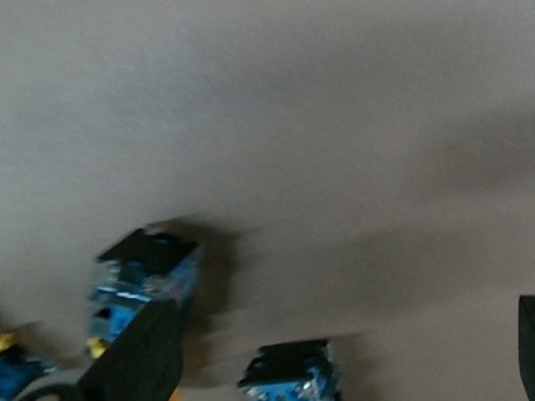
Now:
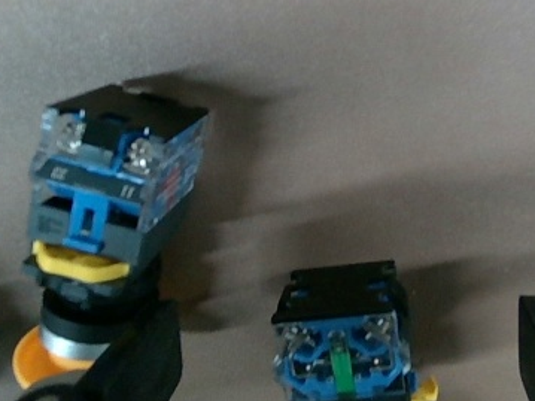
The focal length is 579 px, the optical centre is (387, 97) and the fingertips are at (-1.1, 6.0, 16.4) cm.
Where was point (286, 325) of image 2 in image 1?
[248, 388]
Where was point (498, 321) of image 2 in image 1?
[401, 382]
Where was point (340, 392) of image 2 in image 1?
out of view
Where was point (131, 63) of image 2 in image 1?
[150, 213]
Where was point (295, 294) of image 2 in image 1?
[257, 365]
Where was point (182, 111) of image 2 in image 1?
[181, 246]
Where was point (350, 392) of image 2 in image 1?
out of view
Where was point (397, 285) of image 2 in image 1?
[324, 359]
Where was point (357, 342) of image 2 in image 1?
[293, 399]
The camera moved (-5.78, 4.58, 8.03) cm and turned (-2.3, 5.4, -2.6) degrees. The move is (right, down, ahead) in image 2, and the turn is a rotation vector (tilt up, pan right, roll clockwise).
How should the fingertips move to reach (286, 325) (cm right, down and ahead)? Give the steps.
Match in image 1: (248, 388)
Lens distortion: small
With the camera's turn undone = (248, 388) rotated by (2.3, -5.4, 2.6) degrees = (179, 359)
Parallax in x = 179 - 286 = -107 px
Pixels from centre = 179 - 387 = -208 px
Depth = (focal length * move right - pixels from centre * move ahead) / parallax = (579 * (-5.78) - (-208) * 8.03) / (-107) = (-3346.62 - (-1670.24)) / (-107) = -1676.38 / (-107) = 15.7 cm
Right of the camera = (x - centre x) * depth / focal length = (286 - 387) * 15.7 / 579 = -2.7 cm
Down from the camera = (y - centre y) * depth / focal length = (325 - 97) * 15.7 / 579 = 6.2 cm
Offset = (right, down, depth) - fingertips = (-2.7, 6.2, 15.7) - (-1.1, 6.0, 16.4) = (-1.6, 0.2, -0.7) cm
Between the fingers? yes
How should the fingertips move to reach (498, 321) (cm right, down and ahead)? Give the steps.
Match in image 1: (401, 382)
Lens distortion: small
With the camera's turn undone = (401, 382) rotated by (2.3, -5.4, 2.6) degrees = (334, 354)
Parallax in x = 334 - 498 = -164 px
Pixels from centre = 334 - 387 = -53 px
Depth = (focal length * move right - pixels from centre * move ahead) / parallax = (579 * (-5.78) - (-53) * 8.03) / (-164) = (-3346.62 - (-425.59)) / (-164) = -2921.03 / (-164) = 17.8 cm
Right of the camera = (x - centre x) * depth / focal length = (498 - 387) * 17.8 / 579 = 3.4 cm
Down from the camera = (y - centre y) * depth / focal length = (321 - 97) * 17.8 / 579 = 6.9 cm
Offset = (right, down, depth) - fingertips = (3.4, 6.9, 17.8) - (-1.1, 6.0, 16.4) = (4.5, 0.9, 1.4) cm
Between the fingers? maybe
